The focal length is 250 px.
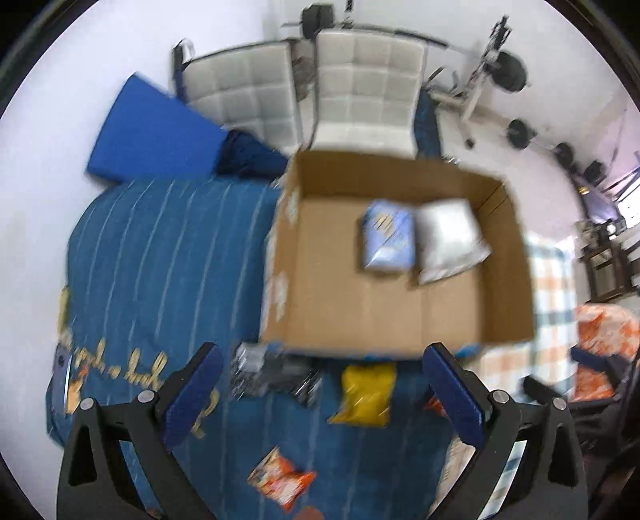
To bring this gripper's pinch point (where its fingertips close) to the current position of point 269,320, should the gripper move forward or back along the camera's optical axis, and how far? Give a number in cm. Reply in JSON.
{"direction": "forward", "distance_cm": 11.9}

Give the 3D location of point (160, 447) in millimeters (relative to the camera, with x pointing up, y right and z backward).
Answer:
(-47, -43, -42)

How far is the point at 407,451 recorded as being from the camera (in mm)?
282

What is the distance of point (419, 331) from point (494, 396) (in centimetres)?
29.3

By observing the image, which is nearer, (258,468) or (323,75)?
(258,468)

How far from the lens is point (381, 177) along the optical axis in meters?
0.340

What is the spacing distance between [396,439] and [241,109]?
0.987 metres

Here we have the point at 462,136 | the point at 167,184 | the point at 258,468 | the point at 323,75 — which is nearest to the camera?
the point at 258,468

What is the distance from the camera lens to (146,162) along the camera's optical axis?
48.1 centimetres

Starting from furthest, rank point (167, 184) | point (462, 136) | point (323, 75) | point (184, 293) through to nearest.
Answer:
point (462, 136) → point (323, 75) → point (167, 184) → point (184, 293)

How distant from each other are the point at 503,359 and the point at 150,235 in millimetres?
668

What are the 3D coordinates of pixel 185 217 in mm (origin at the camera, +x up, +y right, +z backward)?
(98, -246, -387)

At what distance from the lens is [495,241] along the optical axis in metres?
0.327

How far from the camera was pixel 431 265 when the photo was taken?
1.074ft

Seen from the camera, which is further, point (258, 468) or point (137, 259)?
point (137, 259)

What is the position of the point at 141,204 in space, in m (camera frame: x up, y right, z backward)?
(0.134, -0.360, -0.382)

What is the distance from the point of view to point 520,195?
128.7 cm

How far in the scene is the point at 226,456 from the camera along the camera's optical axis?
278mm

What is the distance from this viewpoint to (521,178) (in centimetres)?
134.5

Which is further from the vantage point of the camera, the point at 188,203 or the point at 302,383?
the point at 188,203

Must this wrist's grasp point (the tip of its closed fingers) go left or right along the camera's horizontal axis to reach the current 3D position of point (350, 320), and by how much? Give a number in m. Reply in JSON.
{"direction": "right", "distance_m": 0.041}

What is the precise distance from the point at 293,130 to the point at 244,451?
928 millimetres

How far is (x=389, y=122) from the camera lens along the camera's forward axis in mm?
850

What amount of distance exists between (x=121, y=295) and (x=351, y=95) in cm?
96.0

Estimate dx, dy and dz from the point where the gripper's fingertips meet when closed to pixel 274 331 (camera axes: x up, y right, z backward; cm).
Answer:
(-3.3, -5.3, -13.9)

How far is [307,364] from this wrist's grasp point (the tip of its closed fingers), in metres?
0.210

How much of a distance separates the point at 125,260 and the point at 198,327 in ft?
0.681
